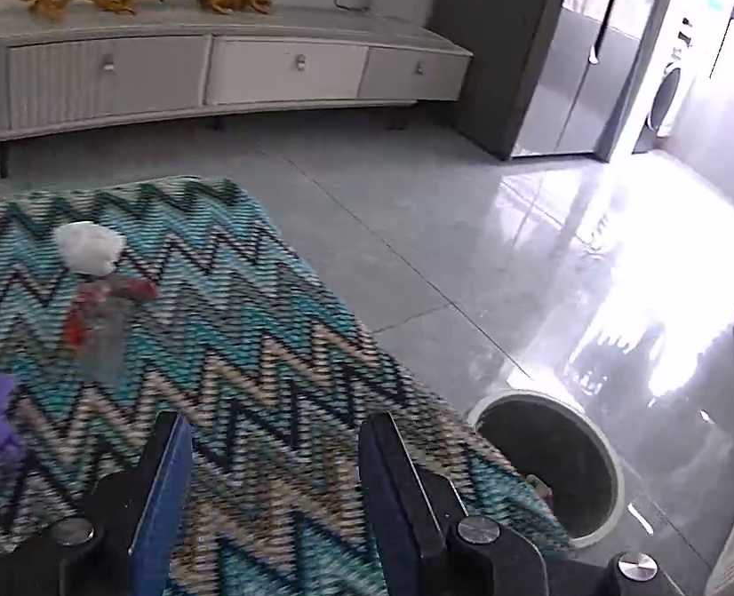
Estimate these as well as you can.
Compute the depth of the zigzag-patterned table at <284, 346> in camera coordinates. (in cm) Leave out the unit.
38.1
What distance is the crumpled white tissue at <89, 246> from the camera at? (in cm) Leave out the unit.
36.3
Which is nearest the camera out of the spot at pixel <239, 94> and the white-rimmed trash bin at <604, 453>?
white-rimmed trash bin at <604, 453>
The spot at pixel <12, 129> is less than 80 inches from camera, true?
yes
